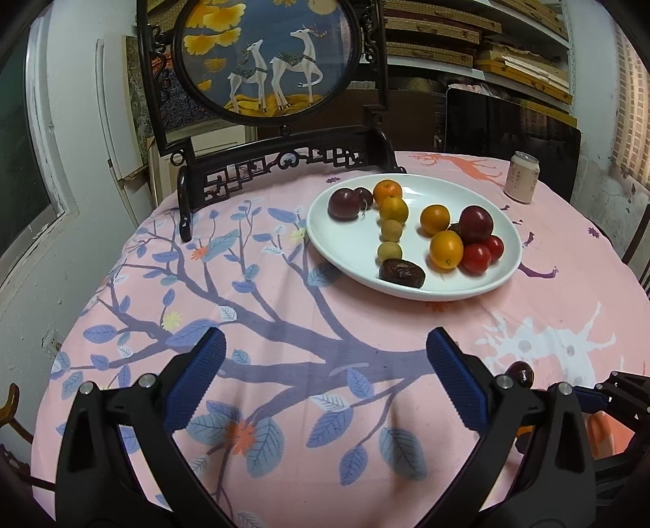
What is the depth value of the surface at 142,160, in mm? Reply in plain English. The surface at 142,160 appears at a camera distance of 1040 millimeters.
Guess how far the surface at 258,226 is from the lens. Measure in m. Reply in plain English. The z-distance from the camera to the surface at 258,226 is 0.323 meters.
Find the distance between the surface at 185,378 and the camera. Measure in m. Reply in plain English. The surface at 185,378 lies at roughly 0.072 meters from the camera.
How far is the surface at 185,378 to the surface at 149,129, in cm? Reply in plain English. The segment joining the surface at 185,378 and the surface at 149,129 has a length of 157.0 centimeters.
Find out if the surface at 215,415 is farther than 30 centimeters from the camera No.
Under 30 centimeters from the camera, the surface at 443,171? No.
